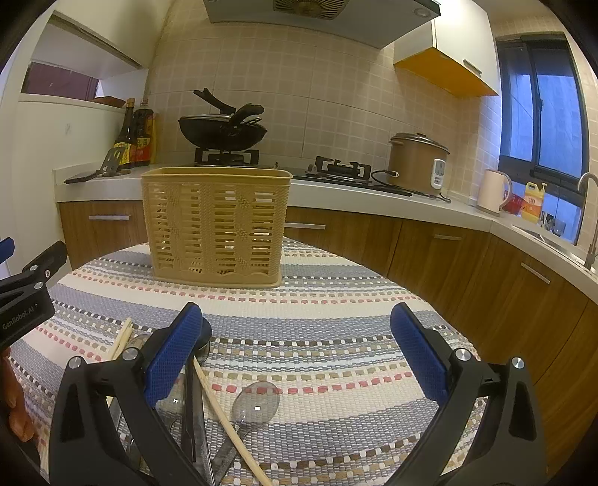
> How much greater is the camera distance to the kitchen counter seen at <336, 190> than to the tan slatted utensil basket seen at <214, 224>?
0.249 m
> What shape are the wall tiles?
Square
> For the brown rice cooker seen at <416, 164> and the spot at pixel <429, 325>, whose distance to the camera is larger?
the brown rice cooker seen at <416, 164>
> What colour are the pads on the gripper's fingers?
Blue
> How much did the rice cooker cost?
I can't tell its price from a photo.
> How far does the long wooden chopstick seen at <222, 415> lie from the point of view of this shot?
0.128 m
